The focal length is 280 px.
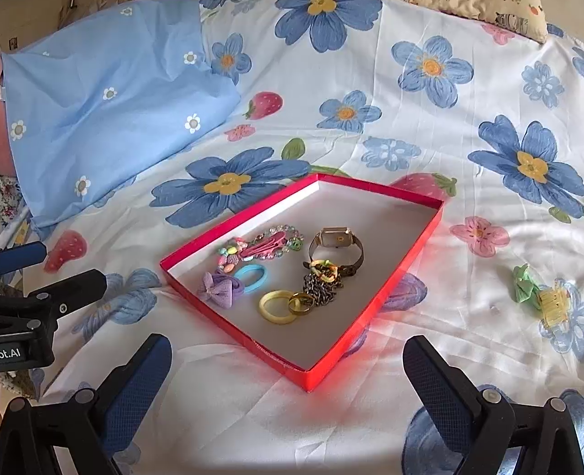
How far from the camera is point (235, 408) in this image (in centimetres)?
15.4

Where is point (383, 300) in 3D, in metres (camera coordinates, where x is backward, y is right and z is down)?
(-0.227, 0.079, 0.053)

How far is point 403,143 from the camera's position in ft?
1.664

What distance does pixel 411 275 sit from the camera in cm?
26.1

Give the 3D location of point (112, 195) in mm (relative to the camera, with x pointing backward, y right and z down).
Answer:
(-503, -379, -94)

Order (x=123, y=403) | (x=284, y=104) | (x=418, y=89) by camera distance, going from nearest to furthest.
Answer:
(x=123, y=403) < (x=418, y=89) < (x=284, y=104)

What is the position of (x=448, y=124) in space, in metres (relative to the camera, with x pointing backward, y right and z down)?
(-0.501, 0.334, -0.245)

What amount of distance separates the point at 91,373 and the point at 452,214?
451 mm

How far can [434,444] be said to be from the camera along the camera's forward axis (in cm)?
11.7

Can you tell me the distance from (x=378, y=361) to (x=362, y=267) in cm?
11.3

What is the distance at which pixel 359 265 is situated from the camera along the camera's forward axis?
27.5cm

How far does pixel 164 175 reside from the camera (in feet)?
1.801

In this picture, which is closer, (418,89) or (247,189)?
(247,189)

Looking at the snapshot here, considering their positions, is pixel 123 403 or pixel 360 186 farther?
pixel 360 186

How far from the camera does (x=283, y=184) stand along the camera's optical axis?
0.454 meters

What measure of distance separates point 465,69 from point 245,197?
540 mm

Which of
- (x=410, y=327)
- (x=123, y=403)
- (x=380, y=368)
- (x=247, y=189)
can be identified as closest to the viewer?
(x=123, y=403)

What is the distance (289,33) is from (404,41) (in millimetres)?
284

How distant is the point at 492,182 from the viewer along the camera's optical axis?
0.388m

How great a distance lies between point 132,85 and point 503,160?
0.960 metres

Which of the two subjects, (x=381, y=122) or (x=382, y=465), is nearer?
(x=382, y=465)

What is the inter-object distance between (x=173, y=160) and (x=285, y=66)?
0.372 meters

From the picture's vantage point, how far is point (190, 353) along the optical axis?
0.188m
